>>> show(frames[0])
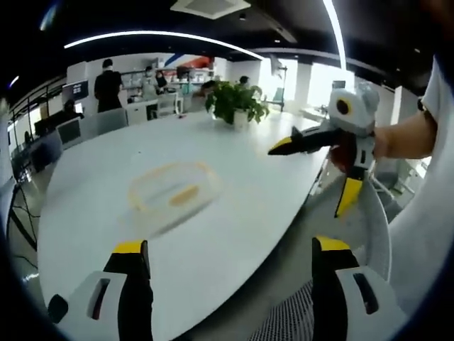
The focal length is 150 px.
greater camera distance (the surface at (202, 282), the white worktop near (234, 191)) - The white worktop near (234, 191).
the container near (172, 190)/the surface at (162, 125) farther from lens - The surface at (162, 125).
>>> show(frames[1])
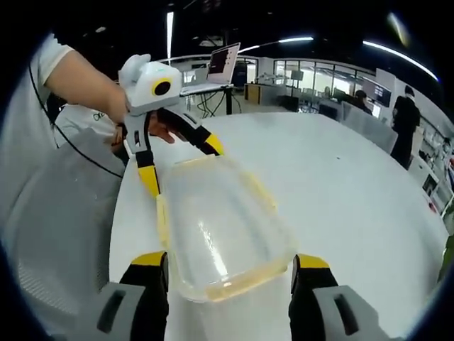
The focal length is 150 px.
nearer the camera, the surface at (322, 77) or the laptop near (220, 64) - The laptop near (220, 64).
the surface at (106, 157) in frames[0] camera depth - 49.2cm.
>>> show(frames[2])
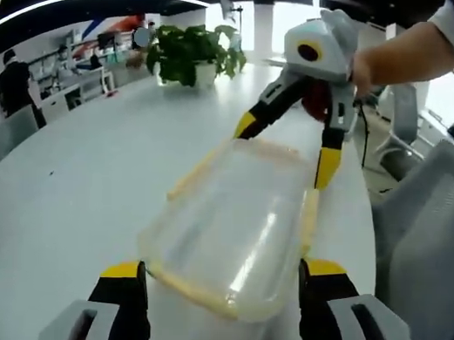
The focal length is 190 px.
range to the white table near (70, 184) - 25.0cm.
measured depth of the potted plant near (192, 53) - 52.8cm.
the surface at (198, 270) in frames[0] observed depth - 20.4cm.
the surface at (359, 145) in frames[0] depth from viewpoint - 15.0cm.
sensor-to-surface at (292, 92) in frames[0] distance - 472.7cm.
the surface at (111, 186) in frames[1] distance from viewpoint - 27.9cm.
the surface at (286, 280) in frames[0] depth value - 18.9cm.
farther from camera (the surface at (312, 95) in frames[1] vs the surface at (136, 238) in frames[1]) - The surface at (312, 95) in frames[1].
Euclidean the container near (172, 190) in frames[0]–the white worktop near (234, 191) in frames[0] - 16.3cm.
